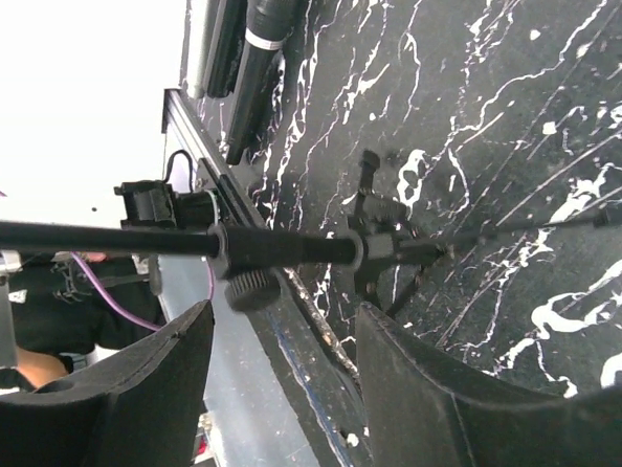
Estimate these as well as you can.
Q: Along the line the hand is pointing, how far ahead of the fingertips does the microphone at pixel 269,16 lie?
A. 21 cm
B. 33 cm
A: B. 33 cm
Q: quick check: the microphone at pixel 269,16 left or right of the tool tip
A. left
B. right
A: A. left
